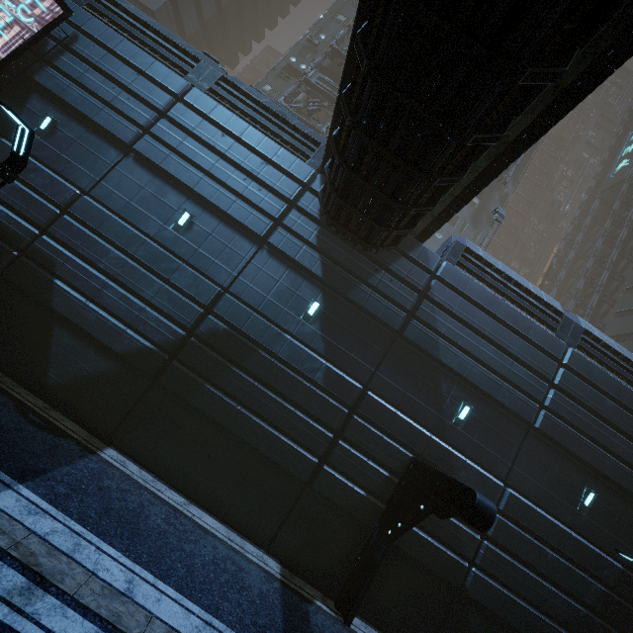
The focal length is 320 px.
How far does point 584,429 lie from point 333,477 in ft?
31.5

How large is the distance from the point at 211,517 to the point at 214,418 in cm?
289

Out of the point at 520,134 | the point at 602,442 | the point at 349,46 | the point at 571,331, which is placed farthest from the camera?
the point at 571,331

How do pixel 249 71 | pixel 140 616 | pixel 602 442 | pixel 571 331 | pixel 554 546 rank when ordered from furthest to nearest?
pixel 249 71
pixel 571 331
pixel 602 442
pixel 554 546
pixel 140 616

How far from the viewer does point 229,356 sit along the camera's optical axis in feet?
34.7

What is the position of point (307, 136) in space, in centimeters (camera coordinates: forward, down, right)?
(1316, -746, -39)

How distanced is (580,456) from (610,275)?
30816 millimetres

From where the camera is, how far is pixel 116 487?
8.07 meters

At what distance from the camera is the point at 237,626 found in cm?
642

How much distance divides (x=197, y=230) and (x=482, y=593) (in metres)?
15.5

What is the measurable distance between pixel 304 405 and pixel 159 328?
213 inches

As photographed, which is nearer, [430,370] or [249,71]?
[430,370]

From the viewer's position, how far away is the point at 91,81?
11.8 meters

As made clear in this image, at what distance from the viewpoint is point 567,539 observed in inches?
431

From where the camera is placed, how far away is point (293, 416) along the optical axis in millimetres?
10492

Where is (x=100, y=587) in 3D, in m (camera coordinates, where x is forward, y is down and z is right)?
(5.30, 4.53, -3.62)

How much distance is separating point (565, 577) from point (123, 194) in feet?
66.4

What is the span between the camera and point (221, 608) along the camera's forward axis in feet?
21.5

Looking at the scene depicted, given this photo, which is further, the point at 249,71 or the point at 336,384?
the point at 249,71

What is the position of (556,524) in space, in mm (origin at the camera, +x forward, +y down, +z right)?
(10992, 7231, 8330)

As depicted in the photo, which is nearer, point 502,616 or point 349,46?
point 349,46

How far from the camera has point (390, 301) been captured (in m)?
11.9

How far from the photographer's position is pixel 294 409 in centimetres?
1057
